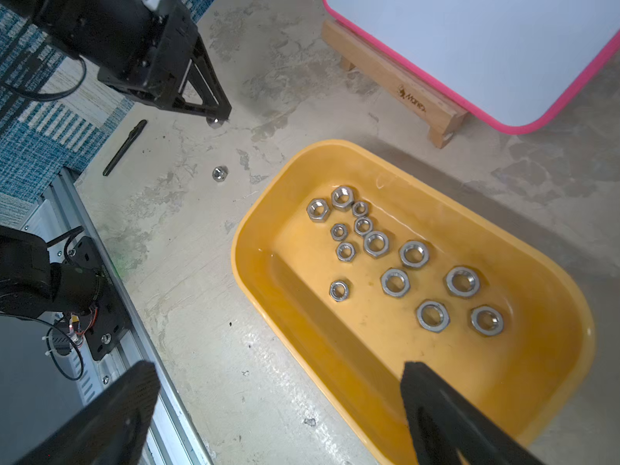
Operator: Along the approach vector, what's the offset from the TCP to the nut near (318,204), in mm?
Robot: About 225 mm along the axis.
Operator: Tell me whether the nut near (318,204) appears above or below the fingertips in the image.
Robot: The nut near (318,204) appears above the fingertips in the image.
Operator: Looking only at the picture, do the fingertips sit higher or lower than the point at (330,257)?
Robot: In the picture, the fingertips appear lower than the point at (330,257).
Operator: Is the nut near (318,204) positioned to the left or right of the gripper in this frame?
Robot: For the nut near (318,204), it's right.
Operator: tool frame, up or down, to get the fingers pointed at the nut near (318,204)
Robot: You'd move down.
